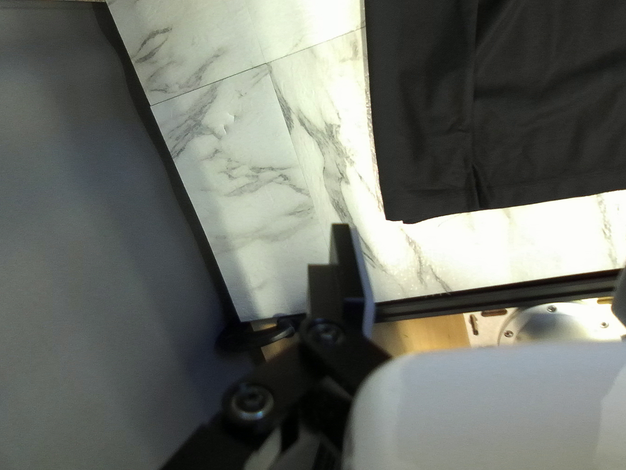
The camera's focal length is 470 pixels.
1. Say the depth of the spot at (385,416).
Around 7.3 cm.
2. How far into the scene is the spot at (99,239), counting from the camera?
49.3 cm or so.
3. Please identify which of the spot at (34,444) and the spot at (585,120) is nearest the camera.
The spot at (34,444).
4. How much farther from the viewer is the spot at (168,295) than the spot at (547,117)?
The spot at (168,295) is 11.0 cm farther back.
5. How far away does the spot at (175,346) sit from the point where this was shot?
That's 57.1 cm.
